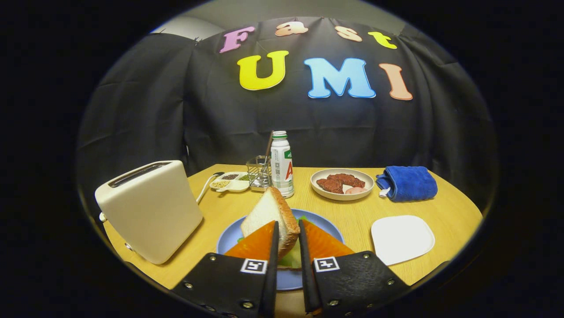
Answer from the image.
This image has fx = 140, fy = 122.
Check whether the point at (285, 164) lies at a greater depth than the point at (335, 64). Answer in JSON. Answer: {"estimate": false}
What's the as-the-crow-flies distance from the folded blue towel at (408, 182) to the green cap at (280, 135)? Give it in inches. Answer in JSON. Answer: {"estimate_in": 16}
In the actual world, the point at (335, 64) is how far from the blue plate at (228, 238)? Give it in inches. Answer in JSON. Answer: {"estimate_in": 37}
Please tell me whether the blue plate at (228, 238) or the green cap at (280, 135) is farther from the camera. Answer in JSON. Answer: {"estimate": "green cap"}
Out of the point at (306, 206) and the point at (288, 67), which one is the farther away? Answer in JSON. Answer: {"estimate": "point at (288, 67)"}
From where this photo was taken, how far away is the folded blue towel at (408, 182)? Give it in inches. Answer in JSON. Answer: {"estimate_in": 12}
